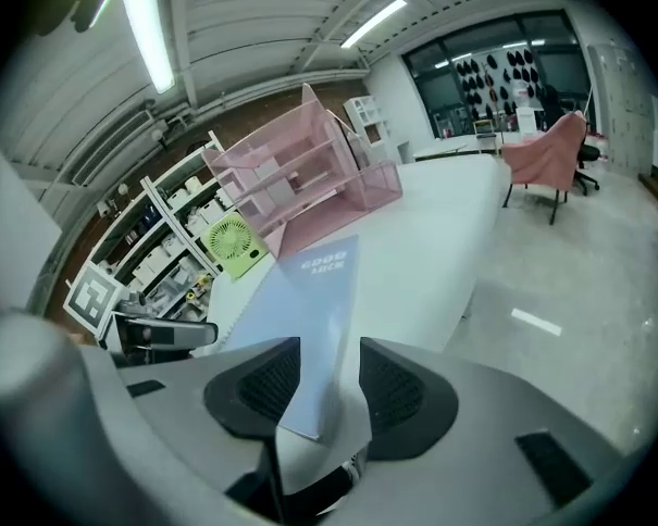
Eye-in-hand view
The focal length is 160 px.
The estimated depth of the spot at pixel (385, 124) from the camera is 308.7 centimeters.
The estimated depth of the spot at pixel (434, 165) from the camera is 39.8 centimeters.
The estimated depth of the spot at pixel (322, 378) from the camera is 12.1 centimeters.
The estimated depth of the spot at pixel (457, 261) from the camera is 15.4 centimeters.
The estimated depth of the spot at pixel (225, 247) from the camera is 39.6 centimeters.
